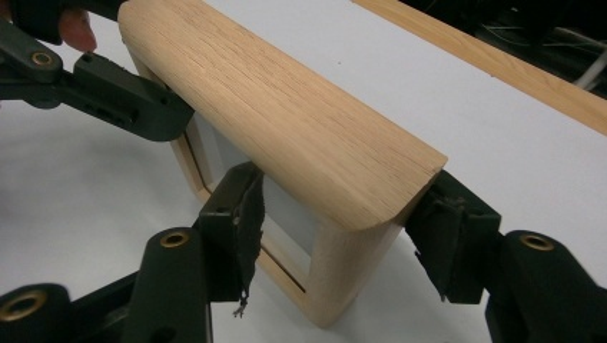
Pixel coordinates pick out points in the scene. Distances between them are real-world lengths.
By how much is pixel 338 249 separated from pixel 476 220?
1.22 inches

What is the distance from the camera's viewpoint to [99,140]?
238 millimetres

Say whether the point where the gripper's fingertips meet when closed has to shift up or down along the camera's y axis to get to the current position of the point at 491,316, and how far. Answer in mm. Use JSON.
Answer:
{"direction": "down", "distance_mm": 26}

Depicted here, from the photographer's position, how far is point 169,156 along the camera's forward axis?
23.0cm

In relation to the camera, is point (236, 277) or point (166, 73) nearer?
point (236, 277)

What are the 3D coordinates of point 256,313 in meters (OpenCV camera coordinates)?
(-0.024, 0.076, 0.165)

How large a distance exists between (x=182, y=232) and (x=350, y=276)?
0.047m

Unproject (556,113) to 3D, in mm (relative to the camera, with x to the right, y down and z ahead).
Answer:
(228, -52, 278)

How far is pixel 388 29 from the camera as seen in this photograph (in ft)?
1.192

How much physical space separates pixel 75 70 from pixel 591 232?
0.293 m

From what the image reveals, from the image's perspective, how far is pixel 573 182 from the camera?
22.9 cm

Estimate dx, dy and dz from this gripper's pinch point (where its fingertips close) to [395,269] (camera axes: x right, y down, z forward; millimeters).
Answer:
(46, 51, 71)

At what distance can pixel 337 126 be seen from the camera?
0.248 ft

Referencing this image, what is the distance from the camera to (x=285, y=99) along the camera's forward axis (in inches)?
3.18

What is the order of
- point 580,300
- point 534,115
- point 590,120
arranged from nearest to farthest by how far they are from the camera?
1. point 580,300
2. point 534,115
3. point 590,120

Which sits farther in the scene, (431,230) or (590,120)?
(590,120)

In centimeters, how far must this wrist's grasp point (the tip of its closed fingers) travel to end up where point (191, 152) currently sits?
8.5

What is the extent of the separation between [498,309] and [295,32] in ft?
1.131

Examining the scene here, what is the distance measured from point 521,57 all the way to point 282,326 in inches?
69.16

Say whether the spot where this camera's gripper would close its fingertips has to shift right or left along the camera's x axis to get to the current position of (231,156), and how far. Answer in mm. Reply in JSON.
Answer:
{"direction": "left", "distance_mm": 38}

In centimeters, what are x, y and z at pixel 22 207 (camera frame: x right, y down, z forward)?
(-18.0, 2.4, 19.9)

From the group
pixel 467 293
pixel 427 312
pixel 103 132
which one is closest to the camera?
pixel 467 293

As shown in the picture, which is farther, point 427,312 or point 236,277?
point 427,312

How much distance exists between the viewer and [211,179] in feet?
0.567

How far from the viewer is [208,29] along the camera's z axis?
96 millimetres

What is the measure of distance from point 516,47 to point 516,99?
5.104 feet

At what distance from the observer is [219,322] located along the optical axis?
0.162 meters
